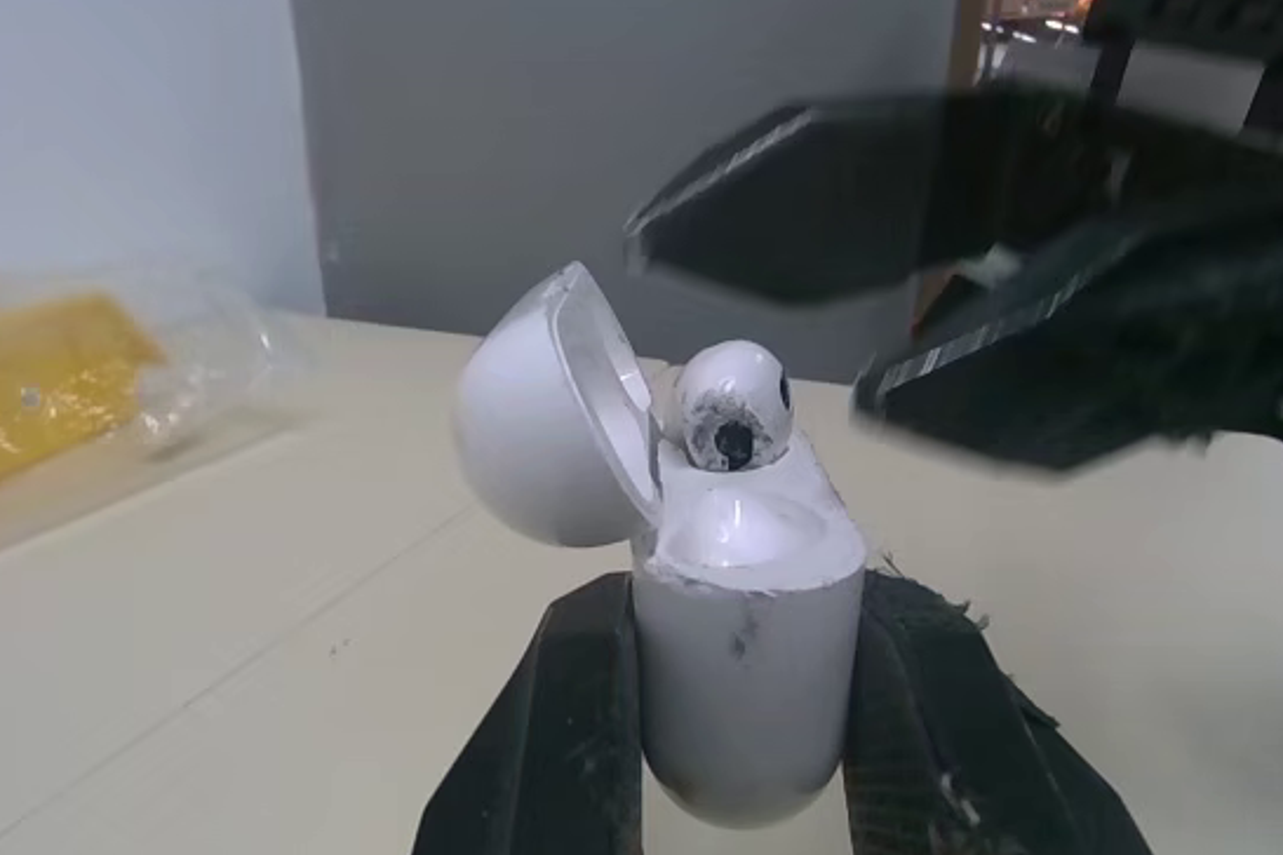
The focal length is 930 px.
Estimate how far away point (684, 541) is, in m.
0.076
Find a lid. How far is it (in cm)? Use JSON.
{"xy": [558, 431], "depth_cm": 7.7}
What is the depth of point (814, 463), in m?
0.087
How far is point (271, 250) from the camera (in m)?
0.789
